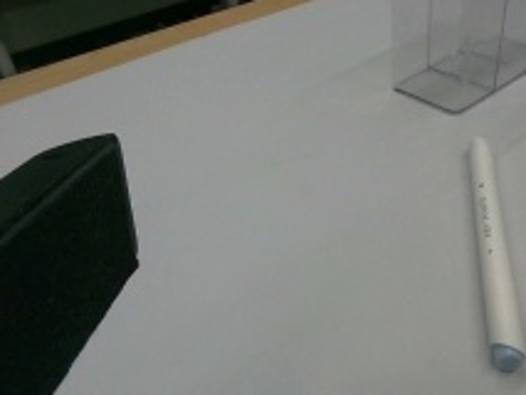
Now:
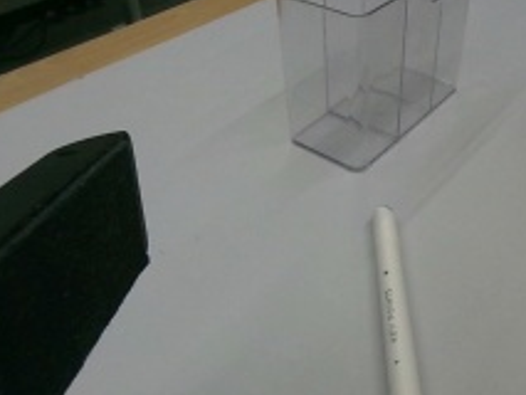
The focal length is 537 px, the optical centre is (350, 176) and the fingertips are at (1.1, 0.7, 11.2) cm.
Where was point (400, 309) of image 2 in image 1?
[495, 214]
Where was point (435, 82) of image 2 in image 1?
out of view
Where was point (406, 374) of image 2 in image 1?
[499, 262]
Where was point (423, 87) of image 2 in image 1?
[520, 51]
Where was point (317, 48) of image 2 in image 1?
[422, 17]
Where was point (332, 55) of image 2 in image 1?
[435, 24]
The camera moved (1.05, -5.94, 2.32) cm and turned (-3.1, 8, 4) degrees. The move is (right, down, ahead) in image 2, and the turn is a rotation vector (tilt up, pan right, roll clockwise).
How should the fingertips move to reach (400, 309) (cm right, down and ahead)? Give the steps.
Match in image 1: (495, 214)
Lens distortion: small
Without the rotation = (495, 214) rotated by (3.1, -8, -4) degrees = (418, 177)
Parallax in y = 177 - 309 = -132 px
Pixels from centre = 177 - 176 = 1 px
Depth = (focal length * move down - pixels from centre * move ahead) / parallax = (537 * (-5.94) - 1 * 2.32) / (-132) = (-3189.78 - 2.32) / (-132) = -3192.1 / (-132) = 24.2 cm
Right of the camera = (x - centre x) * depth / focal length = (400 - 350) * 24.2 / 537 = 2.3 cm
Down from the camera = (y - centre y) * depth / focal length = (309 - 176) * 24.2 / 537 = 6.0 cm
From the fingertips = (right, down, depth) - fingertips = (2.3, 6.0, 24.2) - (1.1, 0.7, 11.2) = (1.2, 5.3, 13.0) cm
Between the fingers? no
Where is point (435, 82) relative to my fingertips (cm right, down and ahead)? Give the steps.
Match in image 1: out of view, so can't triangulate
Depth ≈ 36.6 cm
Right of the camera = (x - centre x) * depth / focal length = (435 - 350) * 36.6 / 537 = 5.8 cm
Down from the camera = (y - centre y) * depth / focal length = (82 - 176) * 36.6 / 537 = -6.4 cm
From the fingertips = (right, down, depth) - fingertips = (5.8, -6.4, 36.6) - (1.1, 0.7, 11.2) = (4.7, -7.1, 25.4) cm
Between the fingers? no
